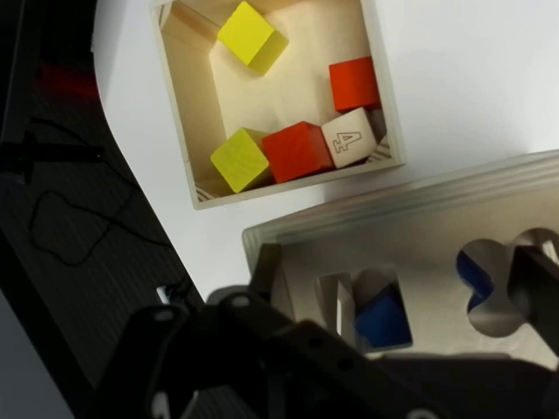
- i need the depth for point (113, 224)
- 133.7 cm.
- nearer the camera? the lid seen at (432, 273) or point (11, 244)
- The lid seen at (432, 273).
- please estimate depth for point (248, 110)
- 32.0 cm.
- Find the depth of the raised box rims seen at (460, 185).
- 15.0 cm.
